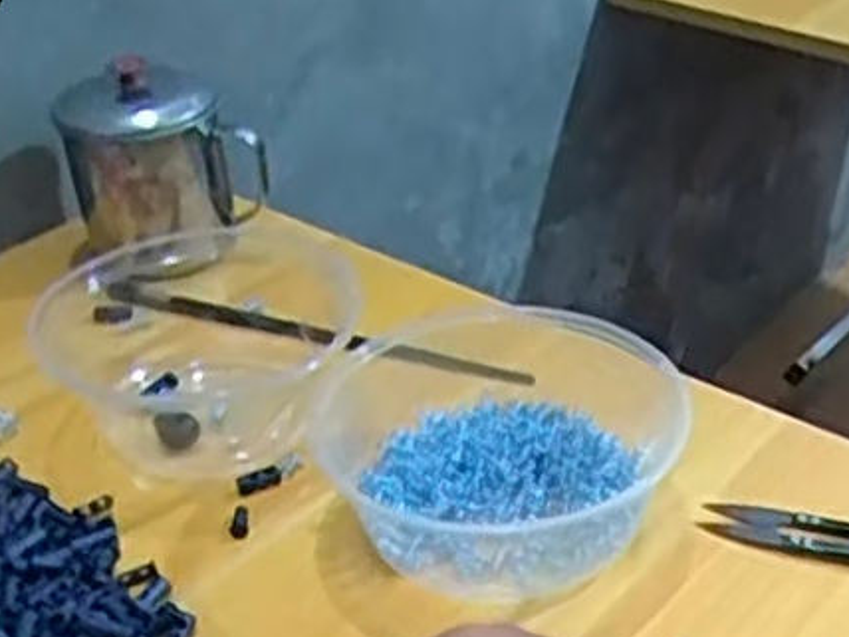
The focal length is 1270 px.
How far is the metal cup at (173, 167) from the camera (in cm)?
67.8
